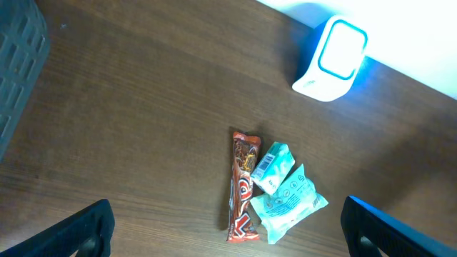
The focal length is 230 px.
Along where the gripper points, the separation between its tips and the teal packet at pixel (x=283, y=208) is 21.0 centimetres.
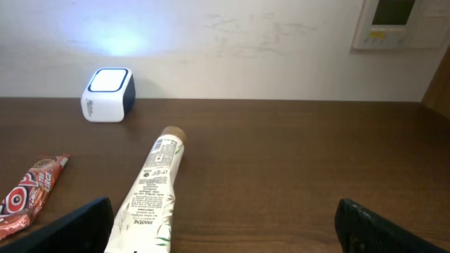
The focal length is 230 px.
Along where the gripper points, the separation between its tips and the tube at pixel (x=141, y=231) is 10.4 centimetres.
